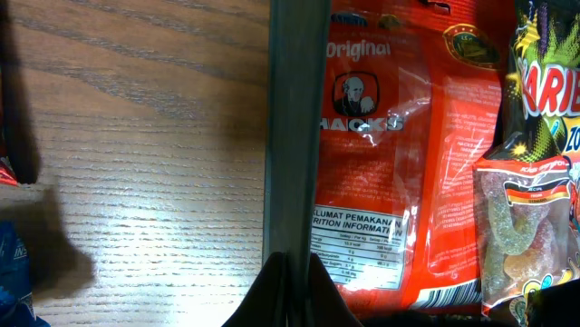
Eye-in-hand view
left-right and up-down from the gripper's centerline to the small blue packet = left 4 in / down 1 in
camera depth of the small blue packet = 4 in
